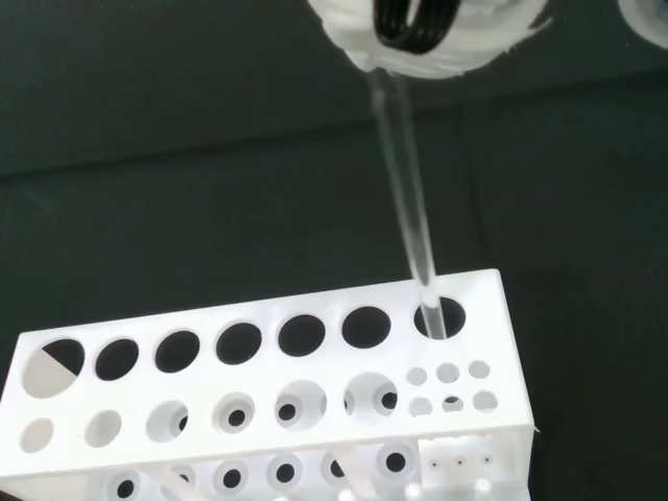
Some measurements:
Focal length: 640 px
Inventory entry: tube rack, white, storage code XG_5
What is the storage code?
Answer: The storage code is XG_5.
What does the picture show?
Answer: A thin, clear rod or tube is held with its tip at a hole in a white rack on a dark surface.
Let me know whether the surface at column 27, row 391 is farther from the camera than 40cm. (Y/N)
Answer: N
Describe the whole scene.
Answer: A white rack with rows of round holes stands on a dark surface. A thin, clear rod or tube reaches down from a white and black gripper at the top, with its lower end at a hole near the rack's right end. Part of a pale, rounded object shows in the top right corner.
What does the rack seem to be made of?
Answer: White plastic
